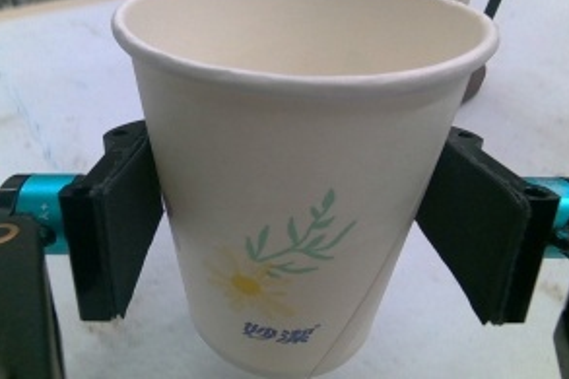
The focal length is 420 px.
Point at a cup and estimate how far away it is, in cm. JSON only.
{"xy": [292, 206], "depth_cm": 6.7}
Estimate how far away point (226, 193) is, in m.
0.07
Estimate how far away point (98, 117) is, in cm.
22.9
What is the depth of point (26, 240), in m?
0.06
